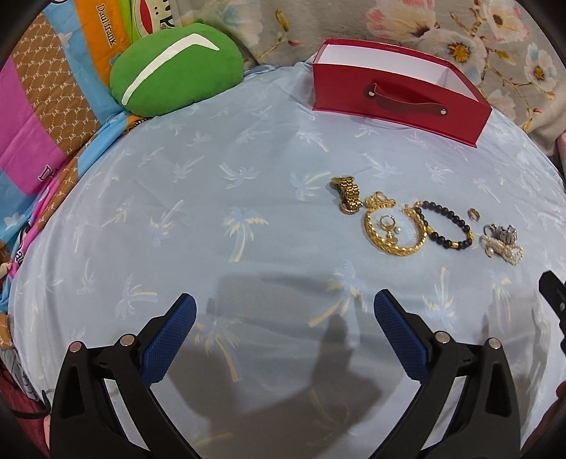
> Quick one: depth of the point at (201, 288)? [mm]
157 millimetres
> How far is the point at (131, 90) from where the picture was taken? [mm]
336 millimetres
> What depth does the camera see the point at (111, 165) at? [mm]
297 millimetres
